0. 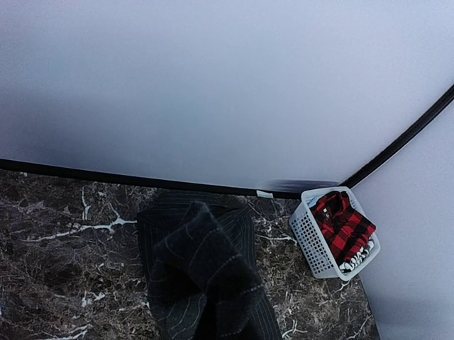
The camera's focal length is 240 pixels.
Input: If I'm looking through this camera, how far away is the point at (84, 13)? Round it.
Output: 23 cm
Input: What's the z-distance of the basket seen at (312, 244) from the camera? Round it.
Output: 59 cm
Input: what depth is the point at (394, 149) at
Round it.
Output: 72 cm
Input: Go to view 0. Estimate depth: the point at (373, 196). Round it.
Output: 78 cm
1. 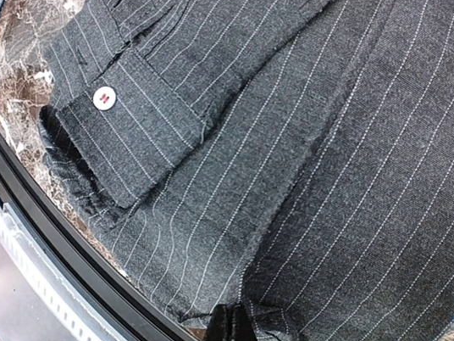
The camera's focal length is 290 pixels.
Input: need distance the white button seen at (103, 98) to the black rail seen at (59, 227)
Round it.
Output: 13 cm
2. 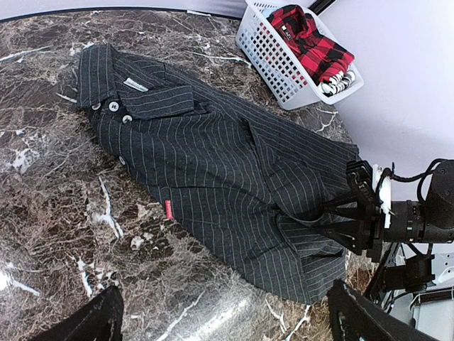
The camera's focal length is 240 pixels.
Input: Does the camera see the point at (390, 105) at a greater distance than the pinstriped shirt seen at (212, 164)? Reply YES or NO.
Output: YES
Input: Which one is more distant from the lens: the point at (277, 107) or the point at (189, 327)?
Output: The point at (277, 107)
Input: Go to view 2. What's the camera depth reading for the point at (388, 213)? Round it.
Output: 25 cm
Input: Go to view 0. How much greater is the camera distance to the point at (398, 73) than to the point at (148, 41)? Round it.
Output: 15 cm
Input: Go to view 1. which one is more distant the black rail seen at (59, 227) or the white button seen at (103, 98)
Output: The black rail
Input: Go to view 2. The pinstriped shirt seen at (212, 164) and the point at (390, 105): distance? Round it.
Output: 60 cm
